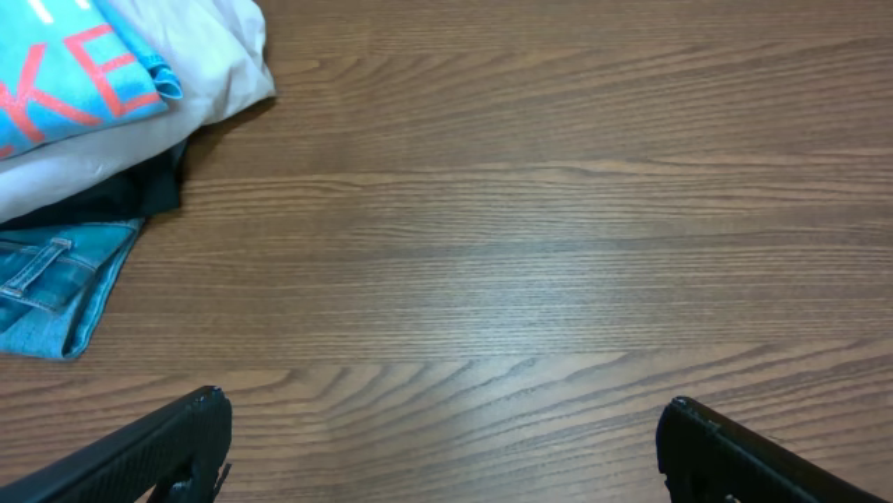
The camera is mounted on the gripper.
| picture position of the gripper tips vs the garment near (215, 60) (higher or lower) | lower |
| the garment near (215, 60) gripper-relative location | left 18.0 cm, up 5.2 cm and forward 30.8 cm |
